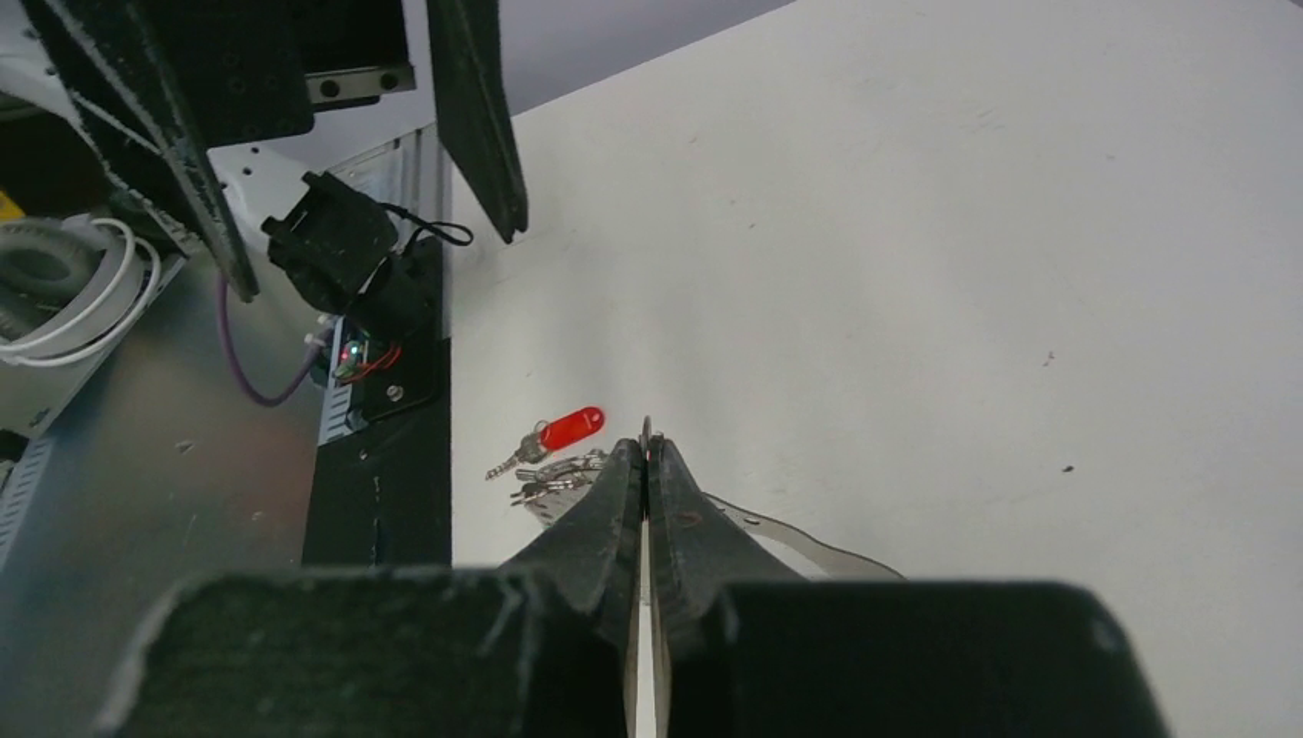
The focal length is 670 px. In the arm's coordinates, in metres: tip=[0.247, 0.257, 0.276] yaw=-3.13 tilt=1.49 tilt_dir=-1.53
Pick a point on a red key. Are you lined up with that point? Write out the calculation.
Red key: pixel (581, 423)
Going straight down, the gripper lands at: (796, 671)
Error right in the picture: about -0.133 m
Error up in the picture: about 0.173 m
Picture right, in the arm's axes = (cos(yaw), sin(yaw)) = (cos(-3.13), sin(-3.13)) = (-1.000, -0.012)
Picture up, in the arm's axes = (-sin(yaw), cos(yaw)) = (0.012, -1.000)
Move = error right * picture right + error up * picture up = -0.133 * (-1.000, -0.012) + 0.173 * (0.012, -1.000) = (0.135, -0.171) m
Goal = tip + move = (0.247, 0.257) + (0.135, -0.171) = (0.382, 0.086) m
Length of the move = sqrt(0.135^2 + (-0.171)^2) = 0.218 m
Lined up (within 0.02 m)? 0.218 >= 0.02, so no
